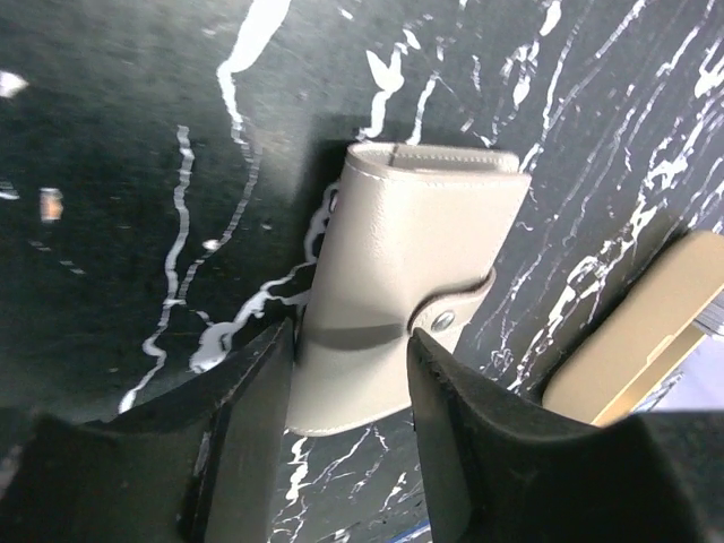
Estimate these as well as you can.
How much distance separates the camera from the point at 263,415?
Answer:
About 9.9 centimetres.
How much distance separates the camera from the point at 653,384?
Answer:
About 37.7 centimetres.
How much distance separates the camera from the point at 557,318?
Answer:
About 28.3 centimetres.
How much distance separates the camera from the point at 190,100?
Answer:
About 9.4 centimetres.
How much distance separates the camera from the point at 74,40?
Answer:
About 7.8 centimetres.
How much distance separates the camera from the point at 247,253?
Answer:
About 12.5 centimetres.
